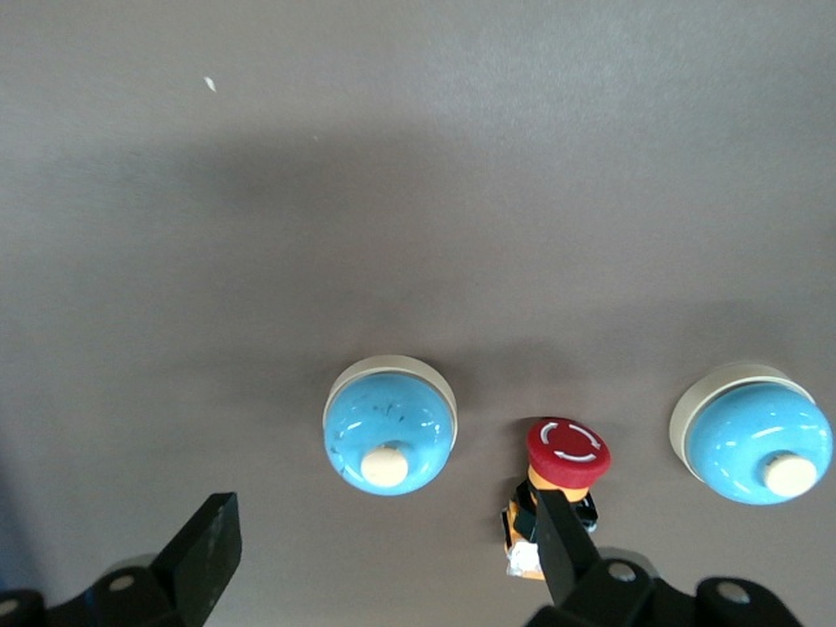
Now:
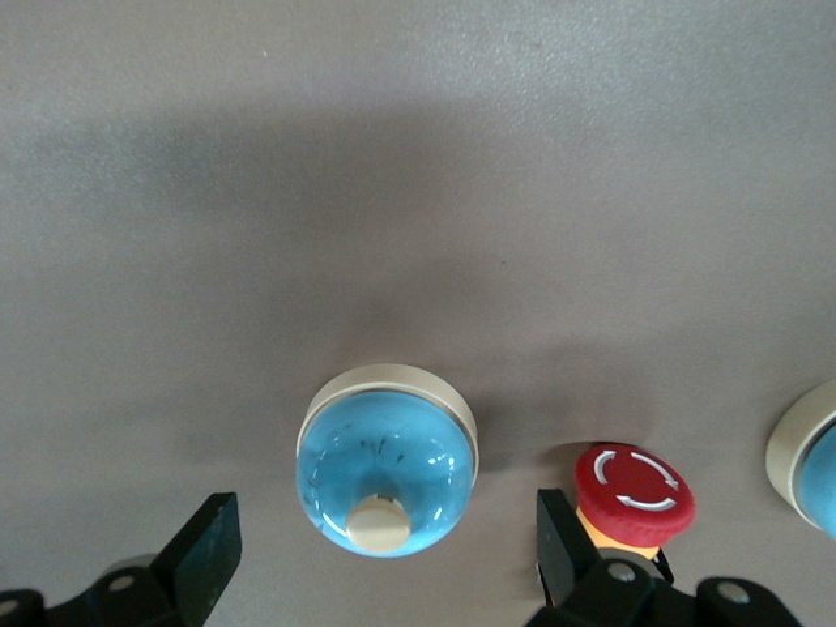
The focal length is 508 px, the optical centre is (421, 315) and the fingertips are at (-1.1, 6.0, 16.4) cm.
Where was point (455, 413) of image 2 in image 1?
[441, 391]
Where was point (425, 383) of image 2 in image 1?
[419, 368]
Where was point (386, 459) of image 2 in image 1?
[391, 420]
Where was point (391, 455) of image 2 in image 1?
[394, 417]
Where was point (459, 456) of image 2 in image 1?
[443, 423]
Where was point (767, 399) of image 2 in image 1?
[668, 386]
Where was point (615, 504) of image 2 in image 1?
[553, 457]
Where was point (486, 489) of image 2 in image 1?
[462, 450]
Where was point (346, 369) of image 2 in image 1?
[361, 356]
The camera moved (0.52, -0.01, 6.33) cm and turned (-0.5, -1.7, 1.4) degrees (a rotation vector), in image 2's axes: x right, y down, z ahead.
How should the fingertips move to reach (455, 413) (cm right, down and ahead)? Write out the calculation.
In image 1: (441, 391)
Lens distortion: small
With the camera's turn undone = (441, 391) rotated by (0.5, 1.7, -1.4) degrees = (458, 386)
Shift in y = 386 - 413 = -27 px
Pixels from centre = 386 - 315 = 71 px
Depth = (focal length * move down - pixels from centre * move ahead) / shift = (508 * (-0.01) - 71 * 6.33) / (-27) = (-5.08 - 449.43) / (-27) = -454.51 / (-27) = 16.8 cm
Right of the camera = (x - centre x) * depth / focal length = (455 - 421) * 16.8 / 508 = 1.1 cm
Down from the camera = (y - centre y) * depth / focal length = (413 - 315) * 16.8 / 508 = 3.2 cm
Offset = (right, down, depth) - fingertips = (1.1, 3.2, 16.8) - (-1.1, 6.0, 16.4) = (2.2, -2.8, 0.4) cm
Between the fingers? no
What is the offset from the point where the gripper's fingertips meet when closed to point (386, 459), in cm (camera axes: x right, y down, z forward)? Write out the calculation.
In image 1: (391, 420)
Lens distortion: small
With the camera's turn undone = (391, 420) rotated by (0.5, 1.7, -1.4) degrees = (409, 416)
Shift in y = 416 - 459 = -43 px
Pixels from centre = 416 - 315 = 101 px
Depth = (focal length * move down - pixels from centre * move ahead) / shift = (508 * (-0.01) - 101 * 6.33) / (-43) = (-5.08 - 639.33) / (-43) = -644.41 / (-43) = 15.0 cm
Right of the camera = (x - centre x) * depth / focal length = (386 - 421) * 15.0 / 508 = -1.0 cm
Down from the camera = (y - centre y) * depth / focal length = (459 - 315) * 15.0 / 508 = 4.3 cm
Offset = (right, down, depth) - fingertips = (-1.0, 4.3, 15.0) - (-1.1, 6.0, 16.4) = (0.1, -1.7, -1.4) cm
Between the fingers? no
